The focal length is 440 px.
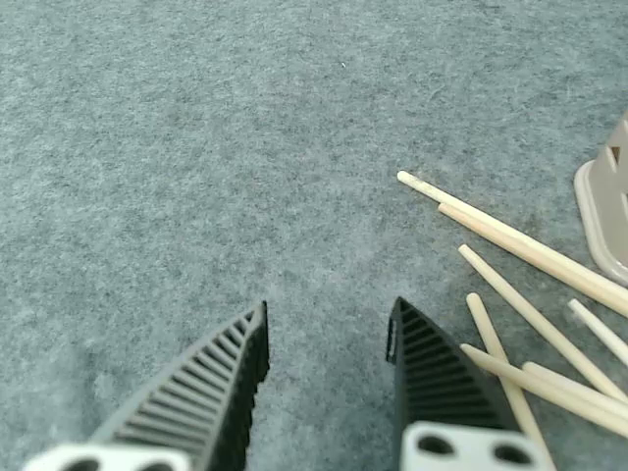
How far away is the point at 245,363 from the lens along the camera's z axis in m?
0.105

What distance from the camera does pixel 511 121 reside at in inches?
8.70

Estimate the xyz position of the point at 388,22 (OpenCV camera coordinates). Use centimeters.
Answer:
(4.6, -13.5, 26.8)

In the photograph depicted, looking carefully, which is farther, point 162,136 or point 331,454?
point 162,136

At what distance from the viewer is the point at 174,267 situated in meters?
0.196

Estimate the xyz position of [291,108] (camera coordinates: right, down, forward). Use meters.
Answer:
(-0.011, -0.074, 0.238)

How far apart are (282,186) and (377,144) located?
5.3 centimetres

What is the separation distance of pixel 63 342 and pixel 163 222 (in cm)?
6.6

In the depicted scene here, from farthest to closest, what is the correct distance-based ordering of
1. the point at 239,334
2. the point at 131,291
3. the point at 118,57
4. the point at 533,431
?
the point at 118,57 > the point at 131,291 > the point at 533,431 > the point at 239,334

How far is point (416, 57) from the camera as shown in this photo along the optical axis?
0.821 ft

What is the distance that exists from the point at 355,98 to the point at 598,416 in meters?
0.179

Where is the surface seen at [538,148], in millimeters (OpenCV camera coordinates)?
(107, -46, 211)

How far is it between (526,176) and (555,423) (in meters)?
0.107

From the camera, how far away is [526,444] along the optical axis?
0.244 feet

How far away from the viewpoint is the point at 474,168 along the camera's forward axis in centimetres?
20.9

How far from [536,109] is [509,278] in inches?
3.83

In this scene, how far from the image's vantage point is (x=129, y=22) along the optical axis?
290 mm

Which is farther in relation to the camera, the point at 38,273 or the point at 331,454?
the point at 38,273

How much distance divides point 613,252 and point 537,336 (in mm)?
49

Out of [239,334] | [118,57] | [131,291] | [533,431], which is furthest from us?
[118,57]

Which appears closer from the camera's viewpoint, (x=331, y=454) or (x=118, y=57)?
(x=331, y=454)

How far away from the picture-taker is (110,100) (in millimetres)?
254

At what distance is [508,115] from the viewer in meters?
0.223
